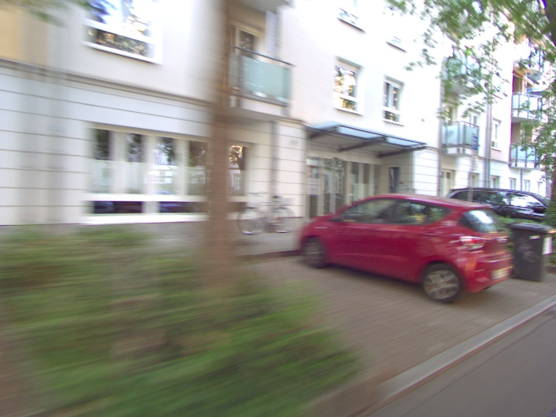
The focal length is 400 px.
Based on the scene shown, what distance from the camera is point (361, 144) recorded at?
14.6 m

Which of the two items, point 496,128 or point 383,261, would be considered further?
point 496,128

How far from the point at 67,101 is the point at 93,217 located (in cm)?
225

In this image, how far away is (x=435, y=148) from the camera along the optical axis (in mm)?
17840

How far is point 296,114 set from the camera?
467 inches

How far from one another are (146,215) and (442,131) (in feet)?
43.2

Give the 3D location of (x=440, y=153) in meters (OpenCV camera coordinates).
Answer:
(7.15, -2.32, 18.25)

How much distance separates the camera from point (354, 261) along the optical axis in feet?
23.2

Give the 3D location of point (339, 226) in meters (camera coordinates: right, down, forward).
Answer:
(1.08, 0.32, 7.27)

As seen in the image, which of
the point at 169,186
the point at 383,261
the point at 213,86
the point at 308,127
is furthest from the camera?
the point at 308,127

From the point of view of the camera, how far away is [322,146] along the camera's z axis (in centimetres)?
1481

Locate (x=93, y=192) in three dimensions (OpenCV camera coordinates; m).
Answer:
(-3.83, -0.32, 8.14)

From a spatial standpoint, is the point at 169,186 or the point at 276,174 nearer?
the point at 169,186

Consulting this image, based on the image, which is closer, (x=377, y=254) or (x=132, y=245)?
(x=132, y=245)

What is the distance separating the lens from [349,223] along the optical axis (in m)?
7.16

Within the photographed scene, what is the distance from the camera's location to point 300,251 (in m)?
7.90

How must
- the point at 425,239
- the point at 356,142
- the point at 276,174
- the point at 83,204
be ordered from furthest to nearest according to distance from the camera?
the point at 356,142, the point at 276,174, the point at 83,204, the point at 425,239

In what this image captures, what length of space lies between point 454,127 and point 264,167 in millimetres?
10963

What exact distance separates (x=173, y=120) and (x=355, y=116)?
23.1 feet

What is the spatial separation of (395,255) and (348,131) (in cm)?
768

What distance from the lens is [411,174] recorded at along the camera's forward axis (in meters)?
16.7

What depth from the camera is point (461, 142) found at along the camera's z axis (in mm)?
17842

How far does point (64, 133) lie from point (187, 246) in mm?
3172
